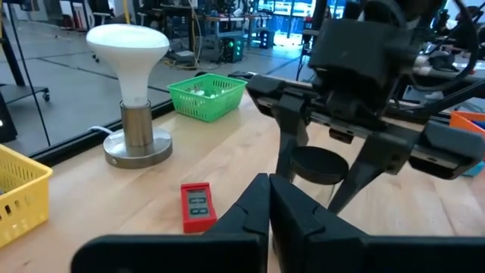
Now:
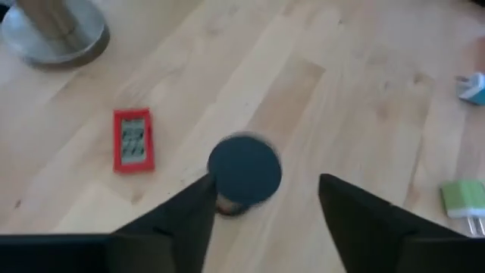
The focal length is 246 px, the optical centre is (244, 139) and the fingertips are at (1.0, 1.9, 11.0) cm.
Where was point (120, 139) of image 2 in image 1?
[187, 203]
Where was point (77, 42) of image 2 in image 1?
[153, 148]
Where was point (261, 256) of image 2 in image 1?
out of view
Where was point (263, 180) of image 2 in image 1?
[333, 168]
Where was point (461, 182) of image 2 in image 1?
out of view
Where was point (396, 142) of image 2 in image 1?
[419, 202]
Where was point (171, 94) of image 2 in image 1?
[222, 179]
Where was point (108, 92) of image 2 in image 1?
[172, 180]
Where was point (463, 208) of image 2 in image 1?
out of view
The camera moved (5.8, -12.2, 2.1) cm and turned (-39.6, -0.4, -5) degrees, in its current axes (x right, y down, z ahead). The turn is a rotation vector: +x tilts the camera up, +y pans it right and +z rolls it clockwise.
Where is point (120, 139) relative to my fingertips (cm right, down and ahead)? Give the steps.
In image 1: (187, 203)
Lens distortion: small
Corrected for the turn = (187, 203) rotated by (39.6, 0.4, 5) degrees = (187, 19)
Shift in y = 19 - 139 = -120 px
Pixels from centre = 19 - 139 = -120 px
Depth = (focal length * move down - pixels from centre * move ahead) / shift = (246 * (-12.2) - (-120) * 2.1) / (-120) = (-3001.2 - (-252)) / (-120) = -2749.2 / (-120) = 22.9 cm
Right of the camera = (x - centre x) * depth / focal length = (120 - 244) * 22.9 / 246 = -11.5 cm
Down from the camera = (y - centre y) * depth / focal length = (139 - 139) * 22.9 / 246 = 0.0 cm
Offset = (right, down, depth) - fingertips = (-11.5, 0.0, 22.9) - (1.0, 1.9, 11.0) = (-12.5, -1.9, 11.9) cm
If I closed now, would that point be between the fingertips? no
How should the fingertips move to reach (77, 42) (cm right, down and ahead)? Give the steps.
In image 1: (153, 148)
Lens distortion: small
Corrected for the turn = (153, 148) rotated by (39.6, 0.4, 5) degrees = (139, -61)
Shift in y = -61 - 42 = -103 px
Pixels from centre = -61 - 139 = -200 px
Depth = (focal length * move down - pixels from centre * move ahead) / shift = (246 * (-12.2) - (-200) * 2.1) / (-103) = (-3001.2 - (-420)) / (-103) = -2581.2 / (-103) = 25.1 cm
Right of the camera ≈ -17.3 cm
Down from the camera ≈ -9.9 cm
Offset = (right, down, depth) - fingertips = (-17.3, -9.9, 25.1) - (1.0, 1.9, 11.0) = (-18.3, -11.8, 14.1) cm
If I closed now, would that point be between the fingertips? no
